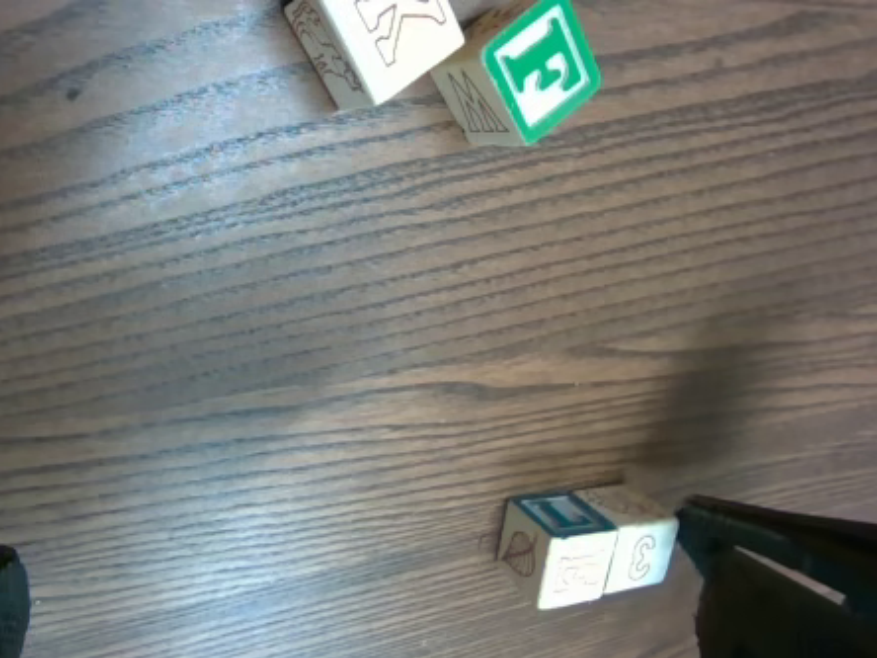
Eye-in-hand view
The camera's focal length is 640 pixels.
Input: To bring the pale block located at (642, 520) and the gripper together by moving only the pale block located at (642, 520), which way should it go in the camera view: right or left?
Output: left
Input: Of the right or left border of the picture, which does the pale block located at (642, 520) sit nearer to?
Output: right
